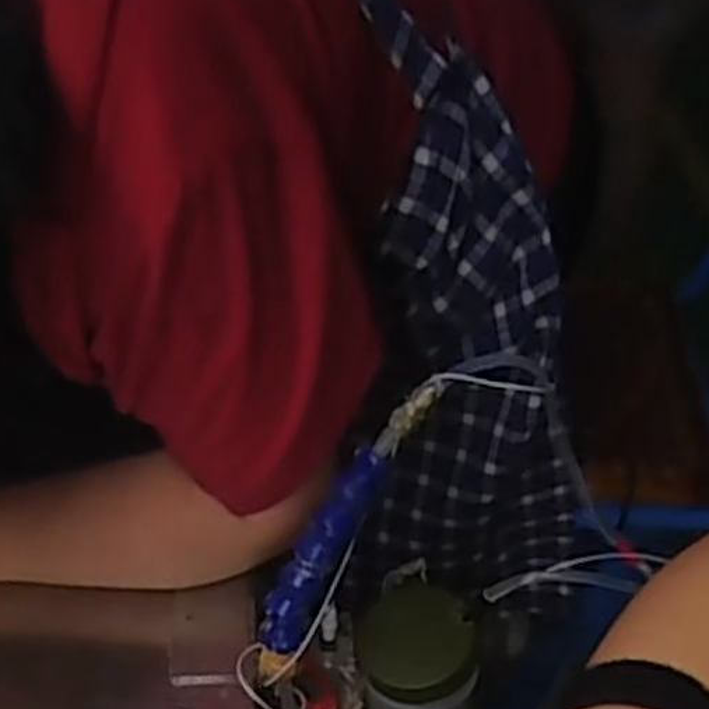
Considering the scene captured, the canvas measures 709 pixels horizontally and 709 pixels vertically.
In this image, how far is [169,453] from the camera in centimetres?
55.4

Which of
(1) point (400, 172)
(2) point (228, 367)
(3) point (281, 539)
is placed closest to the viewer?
(2) point (228, 367)

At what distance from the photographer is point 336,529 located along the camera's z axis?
1.719 feet

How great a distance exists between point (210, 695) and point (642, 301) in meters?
0.88

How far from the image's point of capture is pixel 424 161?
2.246 ft

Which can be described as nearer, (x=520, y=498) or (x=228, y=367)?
(x=228, y=367)

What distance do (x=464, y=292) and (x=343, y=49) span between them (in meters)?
0.22

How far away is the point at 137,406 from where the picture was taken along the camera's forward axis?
20.57 inches

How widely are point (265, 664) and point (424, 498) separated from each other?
36.7cm

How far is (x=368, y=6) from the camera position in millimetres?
612

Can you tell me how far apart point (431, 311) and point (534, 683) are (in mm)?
662

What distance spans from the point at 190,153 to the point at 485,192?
0.30m

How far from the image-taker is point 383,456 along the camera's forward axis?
20.63 inches

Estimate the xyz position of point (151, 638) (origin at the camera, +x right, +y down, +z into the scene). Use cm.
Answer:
(-12.5, 17.5, 61.5)

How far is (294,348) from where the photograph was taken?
534 millimetres

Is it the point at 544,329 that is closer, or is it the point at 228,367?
the point at 228,367

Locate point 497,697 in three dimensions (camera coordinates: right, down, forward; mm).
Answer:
(177, 423, 1228)

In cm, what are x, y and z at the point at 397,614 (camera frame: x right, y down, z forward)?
(2.8, 16.6, 64.3)

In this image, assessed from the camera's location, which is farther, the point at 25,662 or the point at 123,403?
the point at 25,662

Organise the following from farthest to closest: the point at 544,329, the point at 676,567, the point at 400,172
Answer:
the point at 544,329, the point at 400,172, the point at 676,567

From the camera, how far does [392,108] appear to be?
0.65 m

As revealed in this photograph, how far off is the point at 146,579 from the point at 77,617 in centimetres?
5.4

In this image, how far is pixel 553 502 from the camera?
96.4 centimetres
